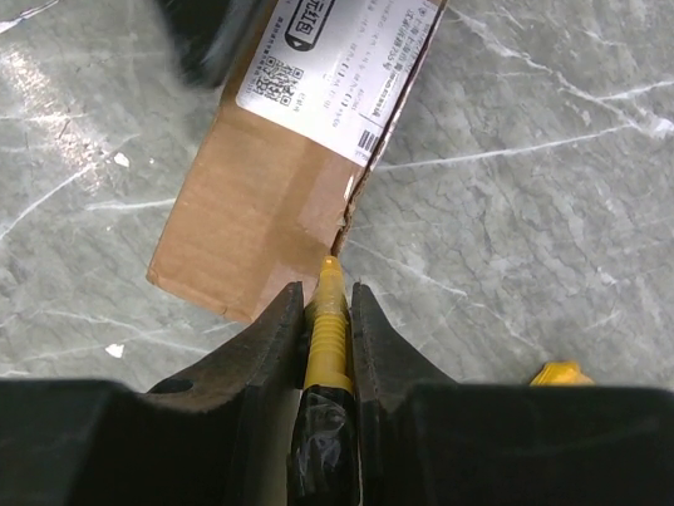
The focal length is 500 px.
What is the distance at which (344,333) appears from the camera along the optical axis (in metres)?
0.12

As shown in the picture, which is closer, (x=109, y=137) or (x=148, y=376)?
(x=109, y=137)

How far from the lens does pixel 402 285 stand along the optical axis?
0.990 ft

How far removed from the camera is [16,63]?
25.2cm

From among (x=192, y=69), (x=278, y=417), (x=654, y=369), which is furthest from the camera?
(x=654, y=369)

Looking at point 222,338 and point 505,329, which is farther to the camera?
point 505,329

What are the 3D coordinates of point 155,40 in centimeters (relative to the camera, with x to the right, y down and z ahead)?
(-9.7, -11.3, 25.9)

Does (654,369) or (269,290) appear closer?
(269,290)

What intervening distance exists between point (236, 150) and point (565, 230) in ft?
0.72

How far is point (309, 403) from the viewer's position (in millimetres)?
90

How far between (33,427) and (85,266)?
267 millimetres

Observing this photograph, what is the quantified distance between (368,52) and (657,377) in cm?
30.5

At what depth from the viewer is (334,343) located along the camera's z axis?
0.11 m

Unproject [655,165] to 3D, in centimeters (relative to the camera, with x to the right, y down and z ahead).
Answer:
(20.9, -5.7, 31.5)

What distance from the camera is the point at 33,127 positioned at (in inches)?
10.15

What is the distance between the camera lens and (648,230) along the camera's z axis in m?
0.32

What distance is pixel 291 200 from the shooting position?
0.20m

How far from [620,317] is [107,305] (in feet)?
1.06

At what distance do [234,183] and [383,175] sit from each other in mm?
113

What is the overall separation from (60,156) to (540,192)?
0.28 metres

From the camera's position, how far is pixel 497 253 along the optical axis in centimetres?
30.8

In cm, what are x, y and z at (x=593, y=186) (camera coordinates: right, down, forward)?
(16.4, -4.3, 31.1)

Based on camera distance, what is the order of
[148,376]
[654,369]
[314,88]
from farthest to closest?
[654,369]
[148,376]
[314,88]
